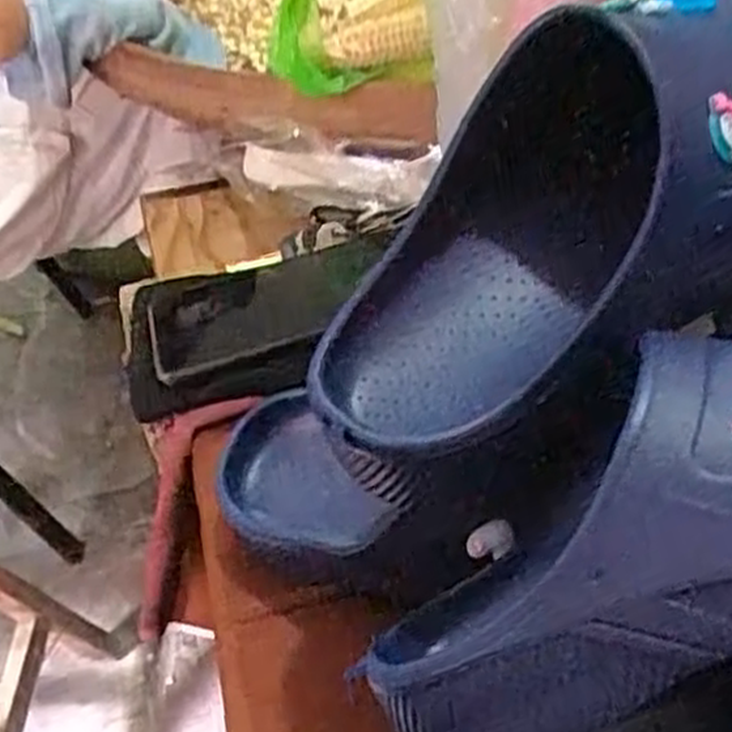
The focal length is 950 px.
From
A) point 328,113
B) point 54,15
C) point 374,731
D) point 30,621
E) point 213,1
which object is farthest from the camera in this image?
point 30,621

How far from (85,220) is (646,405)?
0.960m

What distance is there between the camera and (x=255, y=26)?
2.881 feet

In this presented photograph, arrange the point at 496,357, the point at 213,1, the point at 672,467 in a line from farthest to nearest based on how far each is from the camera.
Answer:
1. the point at 213,1
2. the point at 496,357
3. the point at 672,467

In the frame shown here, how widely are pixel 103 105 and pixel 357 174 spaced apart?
486 mm

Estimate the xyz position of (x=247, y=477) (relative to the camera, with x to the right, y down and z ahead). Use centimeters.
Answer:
(-6.2, 5.9, 50.0)

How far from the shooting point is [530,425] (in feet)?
1.368

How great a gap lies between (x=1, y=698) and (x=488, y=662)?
86.7 cm

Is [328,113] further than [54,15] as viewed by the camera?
No

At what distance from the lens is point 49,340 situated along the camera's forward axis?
1.783 m

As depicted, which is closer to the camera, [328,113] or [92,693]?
[328,113]

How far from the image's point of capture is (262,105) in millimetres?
674

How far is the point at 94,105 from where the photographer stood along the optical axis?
3.418 feet

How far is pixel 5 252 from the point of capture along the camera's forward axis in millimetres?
1076

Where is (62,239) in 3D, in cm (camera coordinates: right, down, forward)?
(-35.4, -14.6, 113.6)

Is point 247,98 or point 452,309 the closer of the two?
point 452,309

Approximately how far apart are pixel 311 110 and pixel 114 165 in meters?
0.515

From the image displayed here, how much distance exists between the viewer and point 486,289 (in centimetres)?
38.4

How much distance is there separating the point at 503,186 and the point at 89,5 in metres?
0.495

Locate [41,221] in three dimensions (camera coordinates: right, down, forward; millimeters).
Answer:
(-359, -159, 1081)

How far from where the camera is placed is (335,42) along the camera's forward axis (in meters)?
0.635

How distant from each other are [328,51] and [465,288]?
29.9 cm

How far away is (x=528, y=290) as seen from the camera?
385 millimetres
